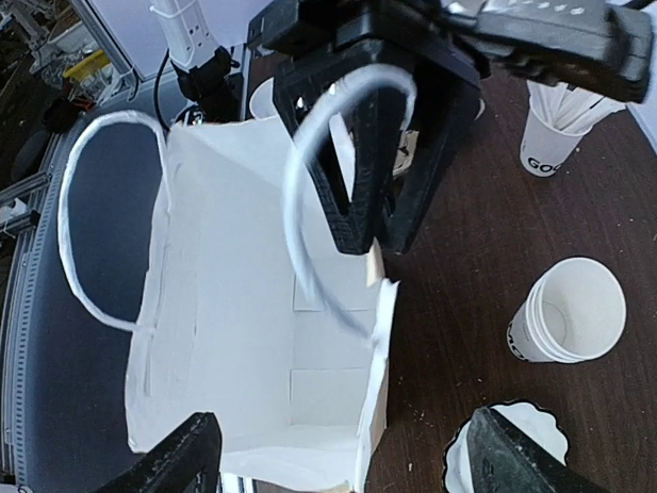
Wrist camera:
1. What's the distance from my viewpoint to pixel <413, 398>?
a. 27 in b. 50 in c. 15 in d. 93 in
c.
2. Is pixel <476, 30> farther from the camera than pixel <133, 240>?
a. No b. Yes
a.
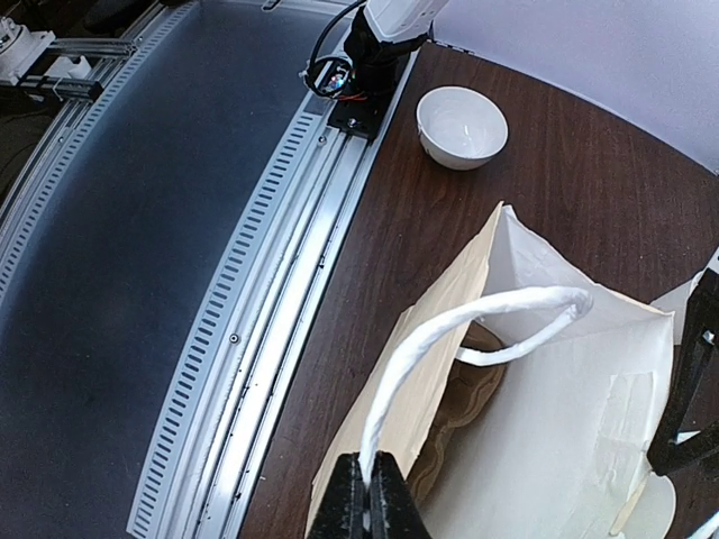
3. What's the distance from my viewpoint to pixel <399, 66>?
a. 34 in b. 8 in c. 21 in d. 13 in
c.
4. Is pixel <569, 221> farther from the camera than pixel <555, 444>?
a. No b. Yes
b.
